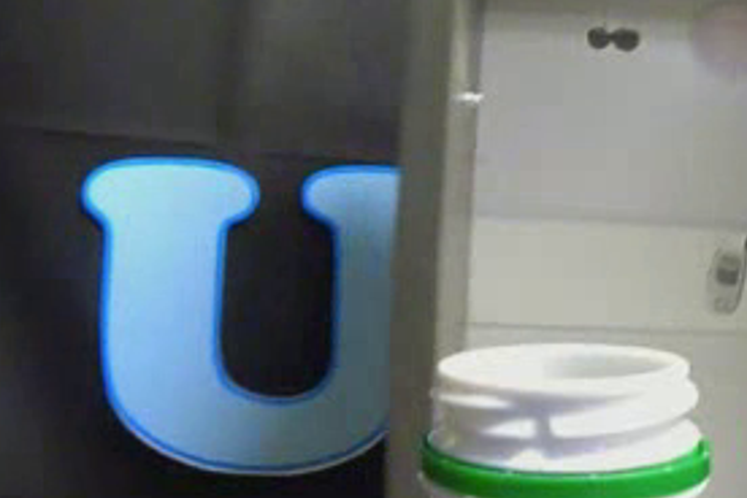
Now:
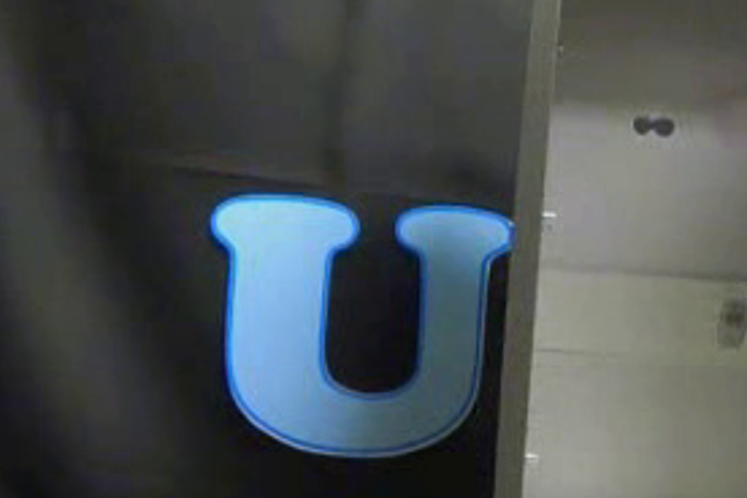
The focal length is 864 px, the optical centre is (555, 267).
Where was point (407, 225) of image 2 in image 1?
[315, 190]
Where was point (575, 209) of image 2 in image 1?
[520, 143]
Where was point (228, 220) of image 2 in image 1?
[103, 188]
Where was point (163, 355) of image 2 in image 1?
[35, 355]
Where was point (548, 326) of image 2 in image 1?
[490, 289]
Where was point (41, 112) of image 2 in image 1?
out of view
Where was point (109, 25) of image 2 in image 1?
out of view
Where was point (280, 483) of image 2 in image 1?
out of view
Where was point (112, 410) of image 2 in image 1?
out of view
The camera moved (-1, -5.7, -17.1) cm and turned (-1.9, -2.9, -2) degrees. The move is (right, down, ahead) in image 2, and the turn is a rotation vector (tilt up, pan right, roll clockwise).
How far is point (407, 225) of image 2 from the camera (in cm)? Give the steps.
Same point in image 1: (315, 190)
Lens distortion: too large to triangulate
Estimated depth ≈ 88.6 cm
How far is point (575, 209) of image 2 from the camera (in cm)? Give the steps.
Same point in image 1: (520, 143)
Lens distortion: too large to triangulate
Estimated depth ≈ 76.1 cm
